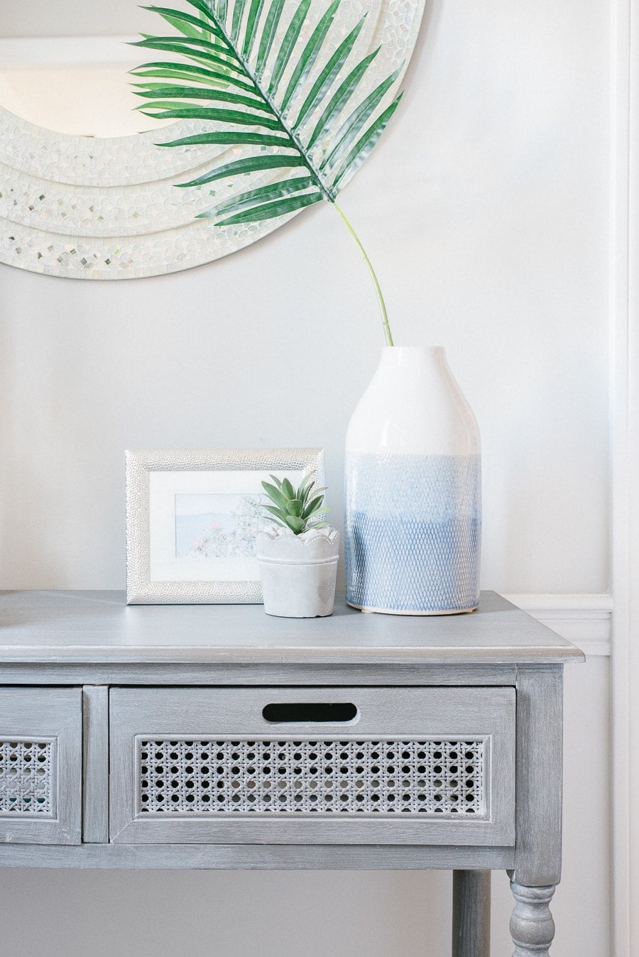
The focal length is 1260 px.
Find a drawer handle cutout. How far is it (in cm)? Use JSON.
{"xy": [310, 713], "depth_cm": 145.3}
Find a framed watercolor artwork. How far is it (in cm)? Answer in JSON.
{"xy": [201, 520], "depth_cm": 151.0}
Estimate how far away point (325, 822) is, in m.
1.273
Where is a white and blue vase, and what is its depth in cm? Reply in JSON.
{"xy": [413, 491], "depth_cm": 141.1}
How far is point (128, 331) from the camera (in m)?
1.616
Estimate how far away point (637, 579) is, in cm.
160.0
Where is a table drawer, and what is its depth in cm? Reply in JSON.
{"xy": [313, 764], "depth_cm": 128.0}
